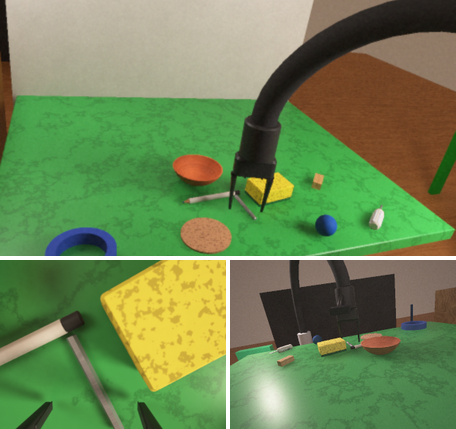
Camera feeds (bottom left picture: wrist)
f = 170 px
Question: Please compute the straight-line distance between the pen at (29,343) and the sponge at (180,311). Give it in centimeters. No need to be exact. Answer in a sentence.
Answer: The pen at (29,343) and the sponge at (180,311) sit about 9 centimeters from each other.

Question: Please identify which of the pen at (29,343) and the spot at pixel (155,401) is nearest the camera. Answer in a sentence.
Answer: The pen at (29,343) and the spot at pixel (155,401) differ in depth, and the closer of them is the pen at (29,343).

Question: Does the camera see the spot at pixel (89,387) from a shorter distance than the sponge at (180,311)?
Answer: nope

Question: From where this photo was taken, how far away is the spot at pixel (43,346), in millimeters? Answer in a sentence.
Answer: In this image, the depth of the spot at pixel (43,346) is roughly 124 millimeters.

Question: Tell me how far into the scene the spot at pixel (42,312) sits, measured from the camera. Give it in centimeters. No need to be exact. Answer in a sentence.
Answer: The spot at pixel (42,312) is at a depth of 12 centimeters.

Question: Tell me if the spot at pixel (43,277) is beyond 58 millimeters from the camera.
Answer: yep

